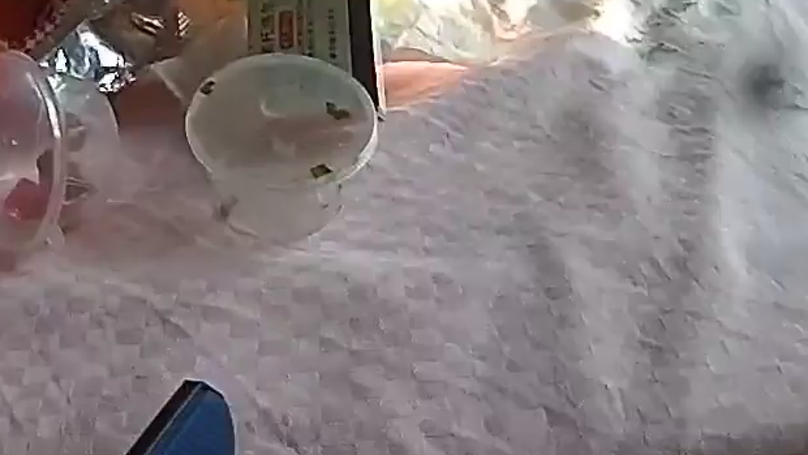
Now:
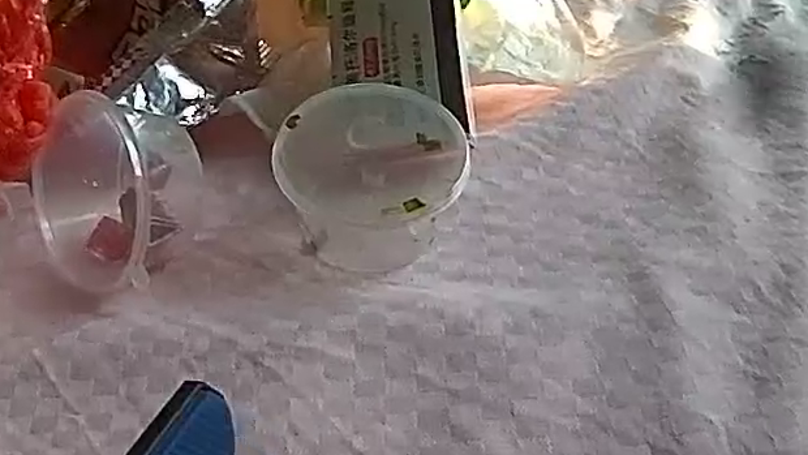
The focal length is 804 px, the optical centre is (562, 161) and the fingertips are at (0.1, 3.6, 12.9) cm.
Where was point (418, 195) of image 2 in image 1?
[325, 162]
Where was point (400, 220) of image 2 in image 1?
[308, 187]
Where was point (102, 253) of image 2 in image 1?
[18, 213]
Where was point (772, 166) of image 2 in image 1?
[676, 149]
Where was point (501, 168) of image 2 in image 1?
[409, 143]
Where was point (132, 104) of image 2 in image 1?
[53, 68]
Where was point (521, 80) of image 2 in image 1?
[433, 58]
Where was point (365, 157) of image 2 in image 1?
[277, 125]
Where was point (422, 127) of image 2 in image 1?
[333, 97]
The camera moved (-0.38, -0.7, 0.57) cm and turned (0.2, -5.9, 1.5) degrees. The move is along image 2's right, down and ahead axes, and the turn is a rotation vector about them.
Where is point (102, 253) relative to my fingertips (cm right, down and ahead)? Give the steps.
In image 1: (18, 213)
Lens distortion: too large to triangulate
Depth by eye ~ 19.5 cm
Right of the camera ~ -12.7 cm
Down from the camera ~ 2.5 cm
From the fingertips = (right, down, depth) - fingertips = (-12.7, 2.5, 19.5) - (0.1, 3.6, 12.9) = (-12.8, -1.1, 6.6) cm
Would closing now pinch that exact spot? no
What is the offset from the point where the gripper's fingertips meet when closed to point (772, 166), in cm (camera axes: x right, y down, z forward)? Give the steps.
In image 1: (676, 149)
Lens distortion: small
Corrected for the turn = (676, 149) rotated by (-0.2, 5.9, -1.5) degrees = (762, 147)
Parallax in y = 147 - 166 = -19 px
Pixels from centre = 147 - 161 = -14 px
Depth = (focal length * move down - pixels from centre * move ahead) / parallax = (804 * (-0.7) - (-14) * 0.57) / (-19) = (-562.8 - (-7.98)) / (-19) = -554.82 / (-19) = 29.2 cm
Right of the camera ~ 7.8 cm
Down from the camera ~ 0.2 cm
From the fingertips = (right, down, depth) - fingertips = (7.8, 0.2, 29.2) - (0.1, 3.6, 12.9) = (7.7, -3.4, 16.3) cm
Would closing now pinch that exact spot? no
